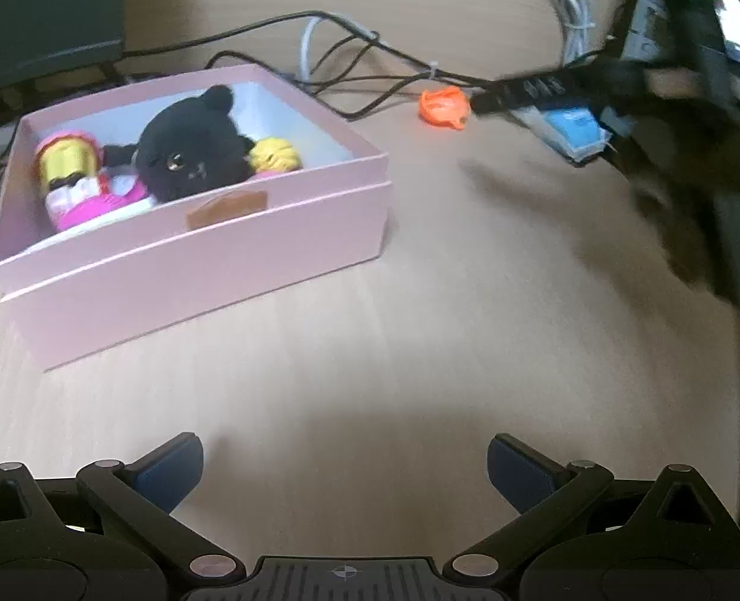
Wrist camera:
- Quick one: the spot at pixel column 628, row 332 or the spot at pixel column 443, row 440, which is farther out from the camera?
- the spot at pixel column 628, row 332
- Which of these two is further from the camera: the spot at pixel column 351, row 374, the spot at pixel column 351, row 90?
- the spot at pixel column 351, row 90
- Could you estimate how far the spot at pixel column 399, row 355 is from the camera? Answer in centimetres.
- 21.4 cm
